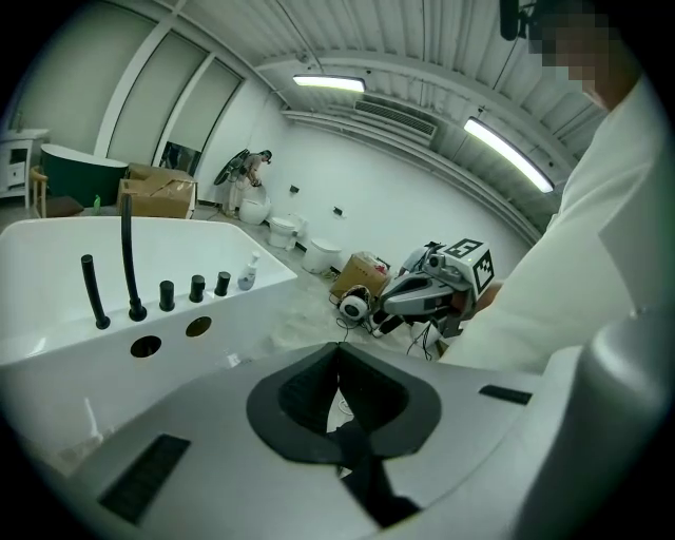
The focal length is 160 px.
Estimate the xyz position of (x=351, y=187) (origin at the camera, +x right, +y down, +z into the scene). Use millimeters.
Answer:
(267, -1428, 2633)

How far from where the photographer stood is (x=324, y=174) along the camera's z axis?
2743 millimetres

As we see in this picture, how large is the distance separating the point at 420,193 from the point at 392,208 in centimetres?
52.7

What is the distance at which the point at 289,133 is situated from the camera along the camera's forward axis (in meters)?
2.83

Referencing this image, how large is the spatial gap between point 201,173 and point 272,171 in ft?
4.82

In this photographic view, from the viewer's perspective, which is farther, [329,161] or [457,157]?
[329,161]

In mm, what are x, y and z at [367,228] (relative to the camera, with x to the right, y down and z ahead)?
(530, -678, 2659)

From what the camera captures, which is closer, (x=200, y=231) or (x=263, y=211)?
(x=200, y=231)

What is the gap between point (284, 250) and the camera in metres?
2.63

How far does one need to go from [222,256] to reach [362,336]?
4.907 ft

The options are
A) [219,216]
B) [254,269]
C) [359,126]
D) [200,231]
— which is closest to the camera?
[254,269]

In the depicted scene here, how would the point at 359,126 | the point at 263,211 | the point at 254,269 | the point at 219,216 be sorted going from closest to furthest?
1. the point at 254,269
2. the point at 359,126
3. the point at 219,216
4. the point at 263,211

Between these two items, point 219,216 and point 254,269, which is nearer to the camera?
point 254,269

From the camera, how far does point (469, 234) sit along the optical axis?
2154mm

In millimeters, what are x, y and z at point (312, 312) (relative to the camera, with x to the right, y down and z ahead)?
(-248, 467, 1606)

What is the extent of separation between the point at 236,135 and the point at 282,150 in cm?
105.6

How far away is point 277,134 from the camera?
2701 millimetres

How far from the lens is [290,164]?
2.91 metres

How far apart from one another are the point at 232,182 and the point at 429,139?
333.8 cm

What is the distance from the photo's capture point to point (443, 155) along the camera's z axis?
2005 millimetres

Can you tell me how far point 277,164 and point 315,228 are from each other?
1.76 m

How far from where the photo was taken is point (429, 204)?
2.29m

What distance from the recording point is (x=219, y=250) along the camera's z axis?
93.3 cm
